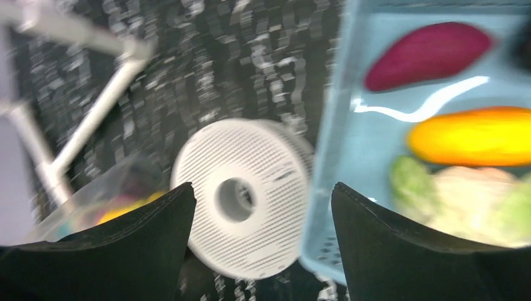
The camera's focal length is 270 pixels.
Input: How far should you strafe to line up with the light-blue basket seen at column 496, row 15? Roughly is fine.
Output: 223 millimeters right.
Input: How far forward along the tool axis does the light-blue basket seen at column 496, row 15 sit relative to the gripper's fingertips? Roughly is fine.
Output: 179 millimeters.
